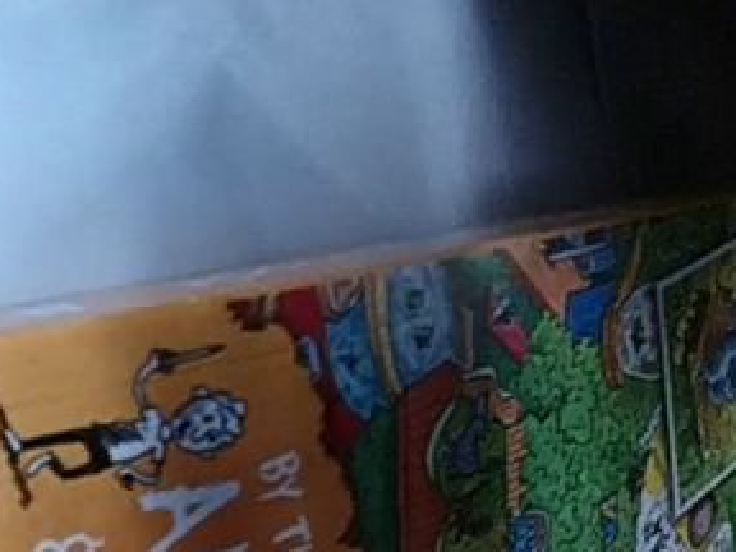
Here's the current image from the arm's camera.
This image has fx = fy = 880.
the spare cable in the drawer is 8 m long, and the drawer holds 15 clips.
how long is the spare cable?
8 m

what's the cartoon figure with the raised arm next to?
it's next to some big white lettering.

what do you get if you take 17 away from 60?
taking 17 away from 60 leaves 43.

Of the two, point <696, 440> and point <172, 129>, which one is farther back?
point <696, 440>

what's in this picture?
it's a blurry close-up of a colourful printed cover with cartoon drawings and some lettering, with a plain pale grey-blue and black area above it.

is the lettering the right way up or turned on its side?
tilted on its side

